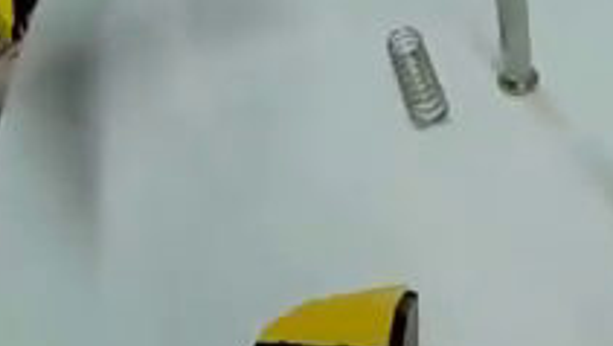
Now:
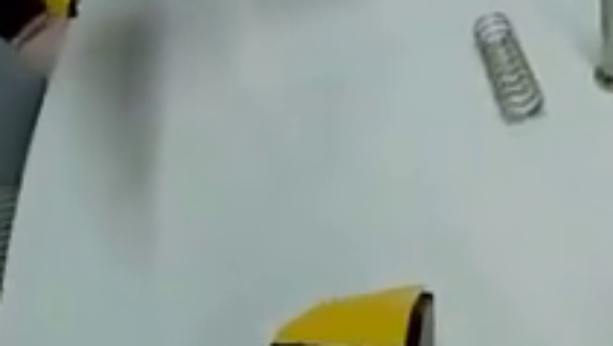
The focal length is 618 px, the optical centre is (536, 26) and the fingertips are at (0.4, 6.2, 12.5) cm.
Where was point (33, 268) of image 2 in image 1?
out of view
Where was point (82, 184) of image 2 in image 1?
[36, 204]
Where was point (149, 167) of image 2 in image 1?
[95, 189]
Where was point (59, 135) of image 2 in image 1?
[13, 157]
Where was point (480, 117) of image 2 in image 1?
[394, 126]
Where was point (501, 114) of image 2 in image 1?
[411, 121]
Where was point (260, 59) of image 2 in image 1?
[194, 81]
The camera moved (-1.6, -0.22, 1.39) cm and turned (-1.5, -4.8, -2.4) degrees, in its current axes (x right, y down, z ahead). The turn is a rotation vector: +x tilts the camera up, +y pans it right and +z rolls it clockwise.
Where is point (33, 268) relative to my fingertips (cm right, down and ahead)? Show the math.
Same point in image 1: out of view, so can't triangulate
Depth by eye: about 15.5 cm
Right of the camera: about -18.3 cm
Down from the camera: about 8.8 cm
Offset = (right, down, depth) - fingertips = (-18.3, 8.8, 15.5) - (0.4, 6.2, 12.5) = (-18.7, 2.6, 3.0) cm
Would closing now pinch that exact spot? no
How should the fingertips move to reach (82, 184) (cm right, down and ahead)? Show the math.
Same point in image 1: (36, 204)
Lens distortion: too large to triangulate
Depth by eye: about 19.2 cm
Right of the camera: about -18.1 cm
Down from the camera: about 6.3 cm
Offset = (right, down, depth) - fingertips = (-18.1, 6.3, 19.2) - (0.4, 6.2, 12.5) = (-18.5, 0.1, 6.7) cm
Would closing now pinch that exact spot? no
